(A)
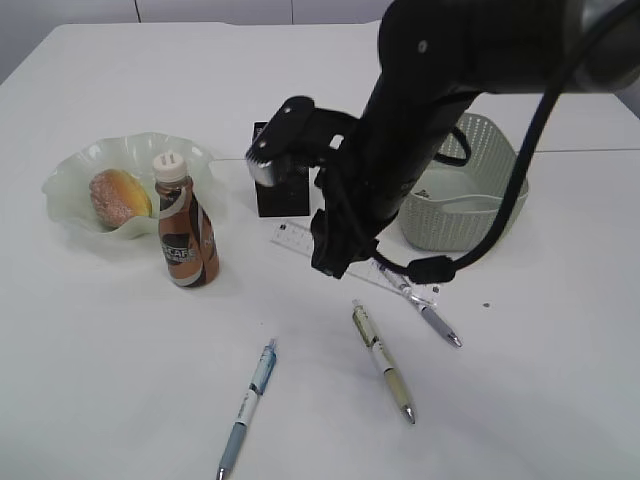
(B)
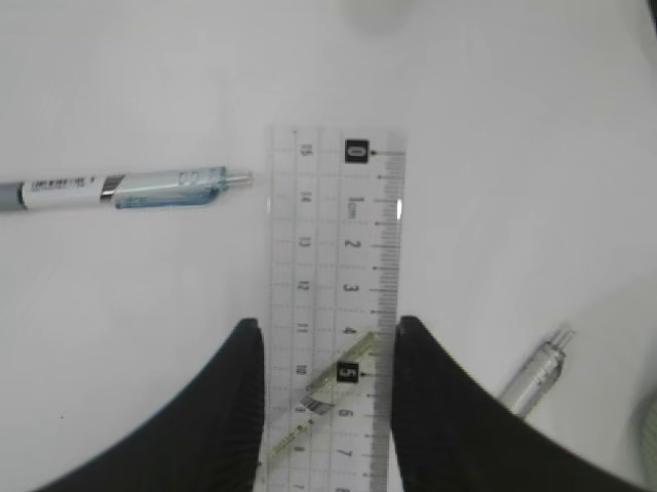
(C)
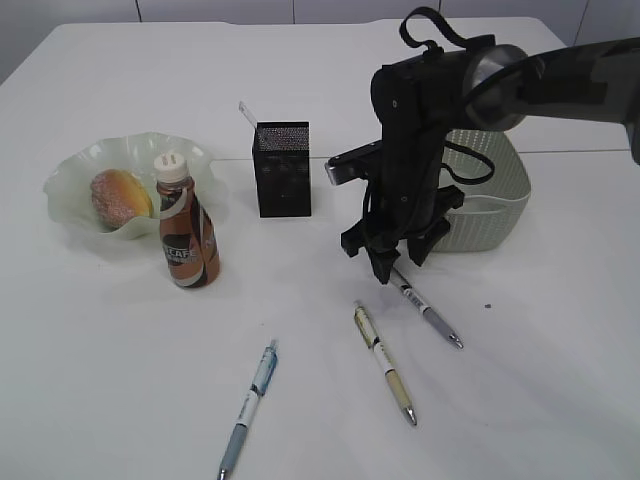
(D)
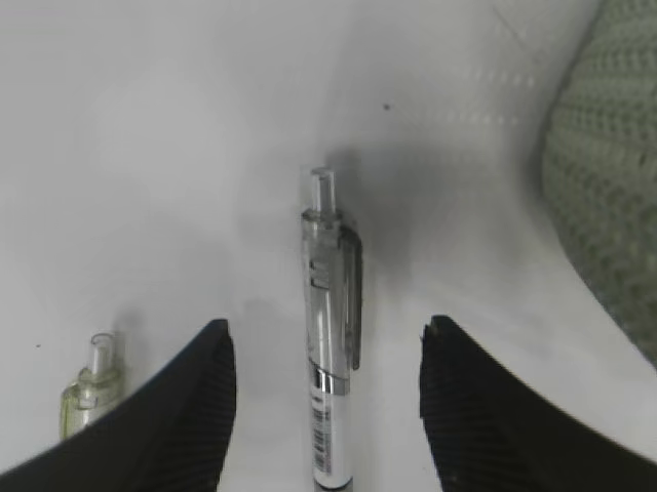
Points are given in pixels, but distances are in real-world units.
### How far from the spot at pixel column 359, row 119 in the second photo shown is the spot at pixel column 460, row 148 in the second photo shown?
5 cm

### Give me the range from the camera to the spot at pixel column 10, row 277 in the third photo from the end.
23 cm

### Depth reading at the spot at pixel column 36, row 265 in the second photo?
23 cm

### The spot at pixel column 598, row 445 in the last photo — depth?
7 cm

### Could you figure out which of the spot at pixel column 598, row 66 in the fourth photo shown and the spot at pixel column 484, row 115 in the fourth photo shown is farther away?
the spot at pixel column 484, row 115 in the fourth photo shown

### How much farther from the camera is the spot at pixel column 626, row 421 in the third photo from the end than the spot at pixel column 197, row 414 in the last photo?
16 cm

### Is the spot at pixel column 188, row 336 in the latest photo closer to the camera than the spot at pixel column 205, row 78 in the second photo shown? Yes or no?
yes

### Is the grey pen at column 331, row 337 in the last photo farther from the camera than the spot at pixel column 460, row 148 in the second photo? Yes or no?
no

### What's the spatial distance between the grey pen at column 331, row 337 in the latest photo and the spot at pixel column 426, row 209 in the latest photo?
4 cm

